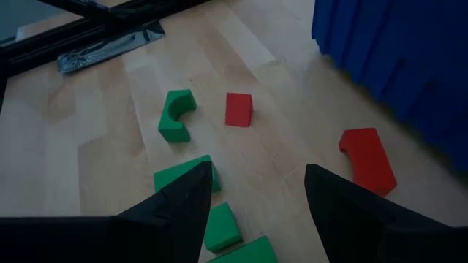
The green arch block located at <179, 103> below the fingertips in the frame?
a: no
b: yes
a
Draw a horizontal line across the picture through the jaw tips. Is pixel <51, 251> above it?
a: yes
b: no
b
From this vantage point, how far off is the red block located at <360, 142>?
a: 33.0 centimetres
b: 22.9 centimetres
b
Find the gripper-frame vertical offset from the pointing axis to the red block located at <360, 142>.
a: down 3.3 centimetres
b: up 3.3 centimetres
a
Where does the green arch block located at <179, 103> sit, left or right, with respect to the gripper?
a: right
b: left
b
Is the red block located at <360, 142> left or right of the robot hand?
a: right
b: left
a
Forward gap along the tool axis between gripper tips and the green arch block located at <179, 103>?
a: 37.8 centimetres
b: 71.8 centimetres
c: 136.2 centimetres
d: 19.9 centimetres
d
